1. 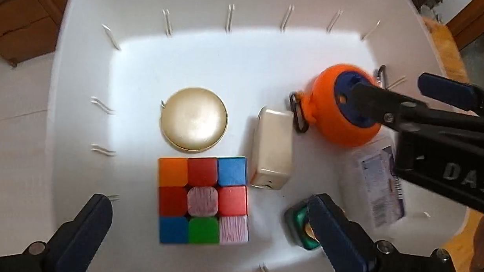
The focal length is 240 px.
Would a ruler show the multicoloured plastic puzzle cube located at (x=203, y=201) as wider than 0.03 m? yes
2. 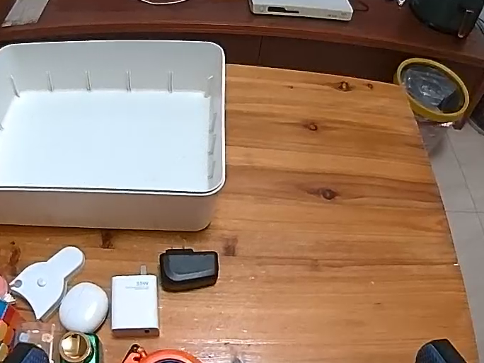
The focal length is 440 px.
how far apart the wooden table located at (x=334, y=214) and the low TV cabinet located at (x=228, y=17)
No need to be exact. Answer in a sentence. A string stretched from the wooden table located at (x=334, y=214) to the low TV cabinet located at (x=228, y=17) would measure 0.90 m.
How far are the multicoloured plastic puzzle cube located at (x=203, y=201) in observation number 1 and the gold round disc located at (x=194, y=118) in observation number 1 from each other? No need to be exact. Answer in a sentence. The distance of the multicoloured plastic puzzle cube located at (x=203, y=201) in observation number 1 from the gold round disc located at (x=194, y=118) in observation number 1 is about 0.07 m.
